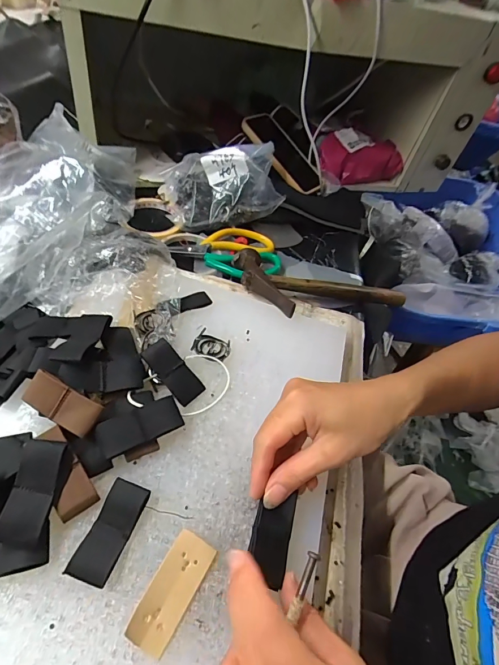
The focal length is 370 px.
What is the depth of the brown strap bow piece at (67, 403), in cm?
27.0
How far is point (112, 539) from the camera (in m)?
0.240
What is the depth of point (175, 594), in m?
0.227
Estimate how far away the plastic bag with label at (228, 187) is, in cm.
54.6
